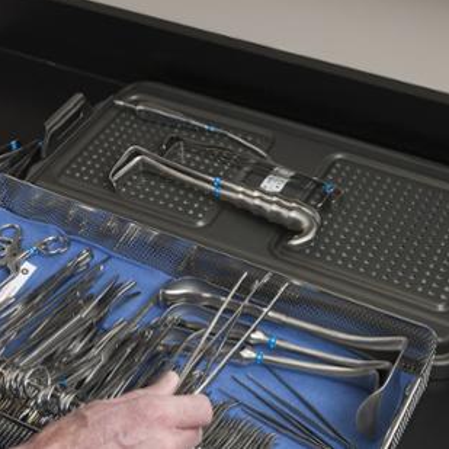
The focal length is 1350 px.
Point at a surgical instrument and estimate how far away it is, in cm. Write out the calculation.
Position in the image: (215, 301)
Opposite edges: (163, 286), (401, 350)
Size in the image = √((401 - 163)² + (350 - 286)²) = 246 px
Real size ≈ 25.7 cm
Distance = focal length × real size / size in the image = 1350 × 25.7 / 246 = 141.0 cm
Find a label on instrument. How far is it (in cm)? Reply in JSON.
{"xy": [15, 284], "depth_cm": 143.1}
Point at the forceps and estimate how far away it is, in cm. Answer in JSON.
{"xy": [7, 263], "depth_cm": 144.8}
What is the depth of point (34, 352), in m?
1.340
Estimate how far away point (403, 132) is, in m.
1.552
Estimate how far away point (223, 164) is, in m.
1.540
